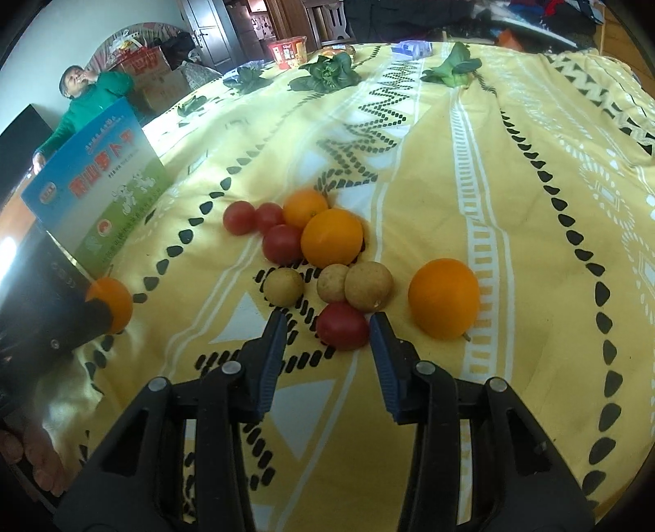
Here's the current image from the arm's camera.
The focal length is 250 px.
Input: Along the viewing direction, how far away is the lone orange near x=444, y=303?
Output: 98 mm.
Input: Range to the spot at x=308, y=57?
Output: 656 mm.
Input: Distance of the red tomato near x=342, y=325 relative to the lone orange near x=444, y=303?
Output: 49 mm.
